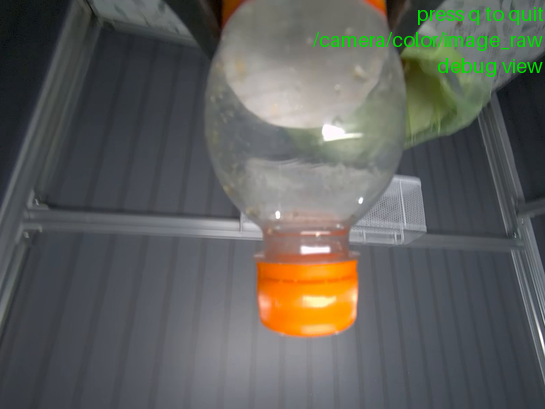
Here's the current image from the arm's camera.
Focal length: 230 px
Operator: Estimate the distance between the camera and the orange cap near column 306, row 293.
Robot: 6.8 centimeters
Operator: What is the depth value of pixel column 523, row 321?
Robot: 54.5 centimeters
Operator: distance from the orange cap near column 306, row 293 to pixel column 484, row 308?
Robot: 77.2 centimeters
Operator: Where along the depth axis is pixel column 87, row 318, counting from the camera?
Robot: 44.9 centimeters
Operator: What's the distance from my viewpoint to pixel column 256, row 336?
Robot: 46.5 centimeters
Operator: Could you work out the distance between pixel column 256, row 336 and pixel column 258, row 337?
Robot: 0.3 centimeters
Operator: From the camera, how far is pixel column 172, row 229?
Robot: 49.7 centimeters
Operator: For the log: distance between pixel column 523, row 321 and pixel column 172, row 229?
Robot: 93.4 centimeters
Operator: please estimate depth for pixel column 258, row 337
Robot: 46.5 centimeters
